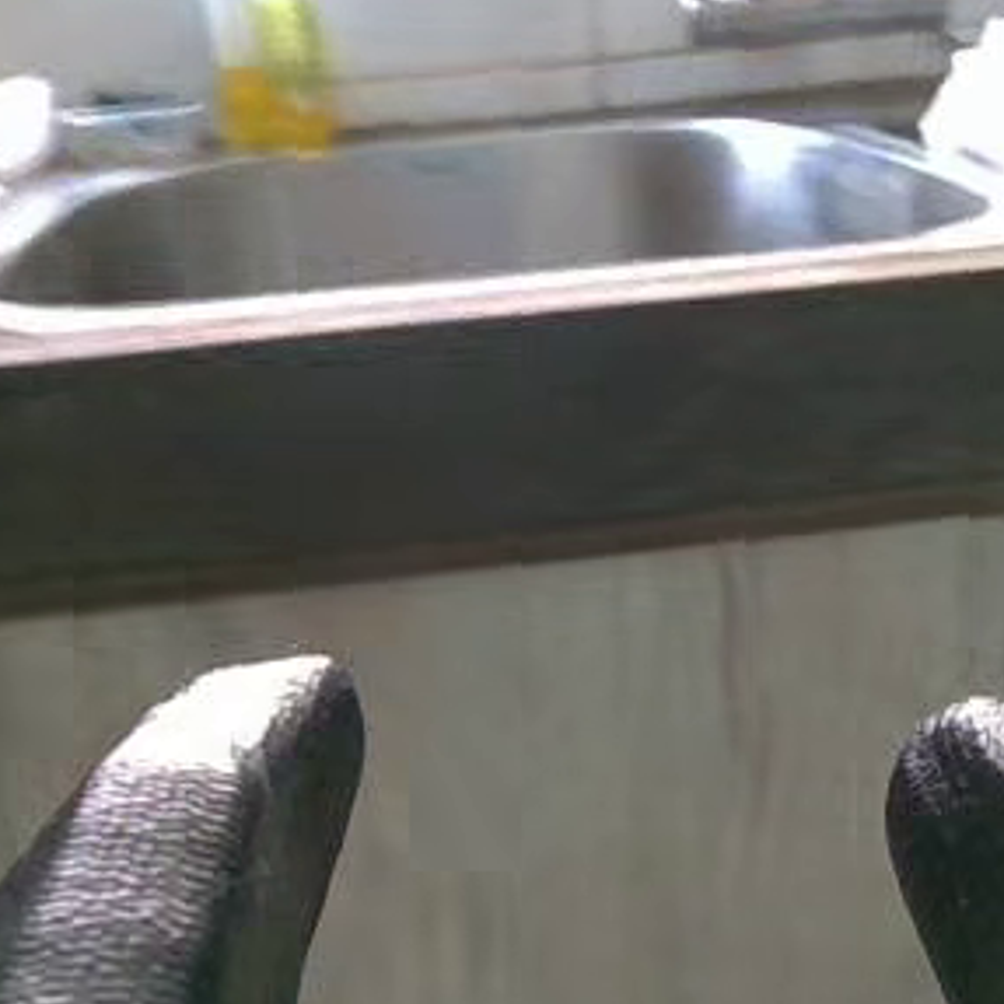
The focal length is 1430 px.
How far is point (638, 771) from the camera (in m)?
0.572
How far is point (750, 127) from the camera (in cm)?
89.3
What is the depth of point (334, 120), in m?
0.954
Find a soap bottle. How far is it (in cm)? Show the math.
Location: (278, 82)
Endpoints: (213, 33), (321, 20)
Apparent size = √((321 − 213)² + (33 − 20)²) = 109 px
Actual size ≈ 6.9 cm
Depth = focal length × actual size / apparent size = 1430 × 6.9 / 109 = 90.5 cm
